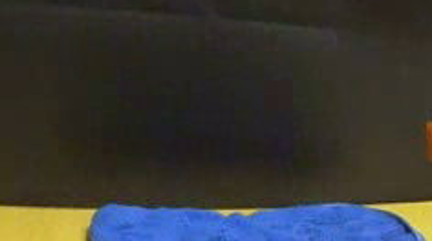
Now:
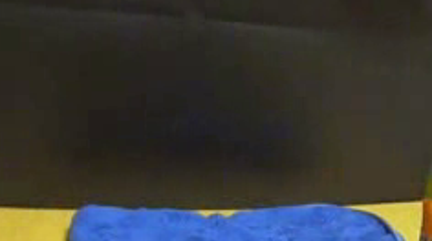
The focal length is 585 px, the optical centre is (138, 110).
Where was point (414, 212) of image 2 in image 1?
[431, 212]
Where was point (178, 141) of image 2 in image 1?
[198, 140]
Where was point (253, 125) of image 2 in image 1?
[273, 124]
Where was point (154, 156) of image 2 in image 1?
[174, 155]
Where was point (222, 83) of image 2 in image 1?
[242, 82]
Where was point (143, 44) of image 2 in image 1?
[164, 44]
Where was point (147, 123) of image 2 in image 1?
[167, 122]
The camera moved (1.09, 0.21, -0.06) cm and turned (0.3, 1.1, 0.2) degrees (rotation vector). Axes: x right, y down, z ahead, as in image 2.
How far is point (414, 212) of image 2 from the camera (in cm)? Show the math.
Match in image 1: (431, 212)
Lens distortion: too large to triangulate
Depth by eye ~ 69.1 cm
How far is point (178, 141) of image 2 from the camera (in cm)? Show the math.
Match in image 1: (198, 140)
Lens distortion: too large to triangulate
Depth by eye ~ 68.0 cm
